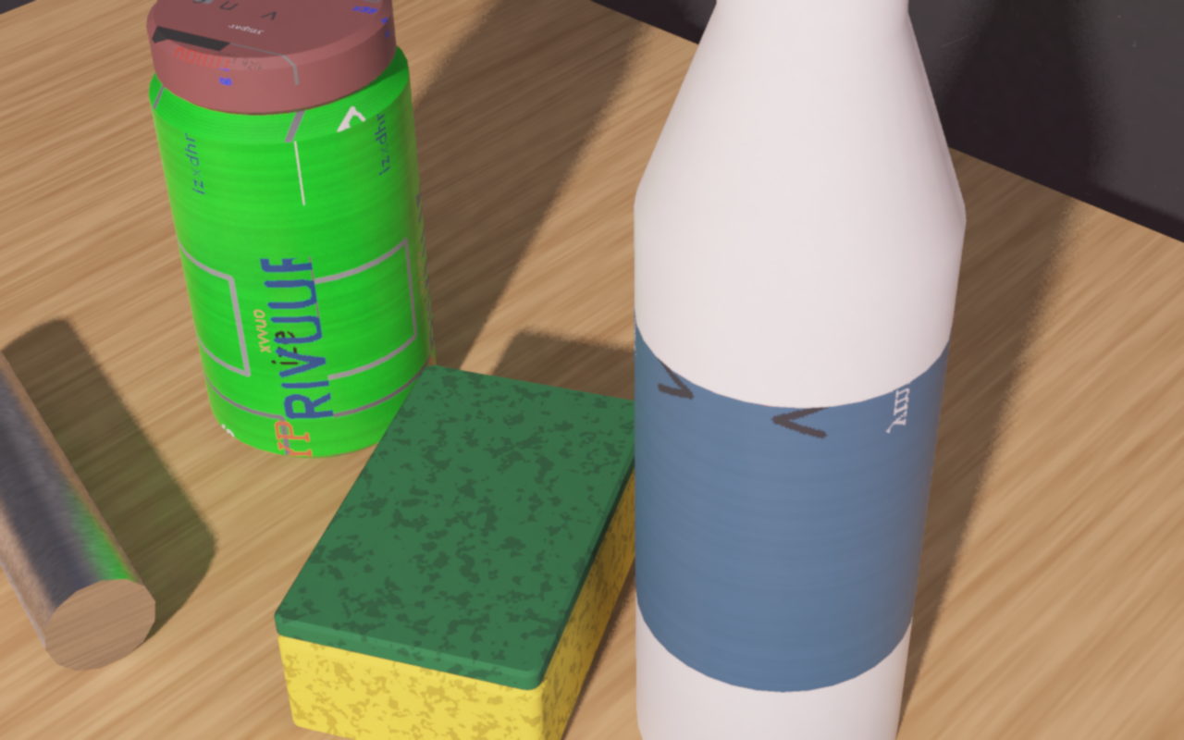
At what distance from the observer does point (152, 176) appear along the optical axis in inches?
23.36

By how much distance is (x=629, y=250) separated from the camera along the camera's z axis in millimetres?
553

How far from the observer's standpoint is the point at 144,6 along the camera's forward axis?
2.275 ft

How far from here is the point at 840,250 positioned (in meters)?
0.293

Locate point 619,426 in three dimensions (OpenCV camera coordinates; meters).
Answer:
(0.007, 0.014, 0.429)

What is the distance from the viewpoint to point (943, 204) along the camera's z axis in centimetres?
30.3

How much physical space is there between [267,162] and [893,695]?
18.8 cm

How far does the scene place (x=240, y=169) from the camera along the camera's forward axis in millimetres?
414

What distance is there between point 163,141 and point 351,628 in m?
0.132

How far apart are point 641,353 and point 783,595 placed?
5.5cm

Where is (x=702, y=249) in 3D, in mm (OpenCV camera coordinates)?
(19, -21, 300)

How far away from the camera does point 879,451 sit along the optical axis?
32.1 centimetres

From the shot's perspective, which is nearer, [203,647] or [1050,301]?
[203,647]

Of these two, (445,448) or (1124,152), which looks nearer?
(445,448)

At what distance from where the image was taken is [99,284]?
0.544 m

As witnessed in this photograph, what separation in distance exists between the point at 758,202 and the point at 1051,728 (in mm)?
171

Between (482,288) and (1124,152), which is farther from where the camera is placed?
(1124,152)

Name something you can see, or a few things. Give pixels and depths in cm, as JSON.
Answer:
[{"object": "jar", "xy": [295, 214], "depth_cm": 42.2}]
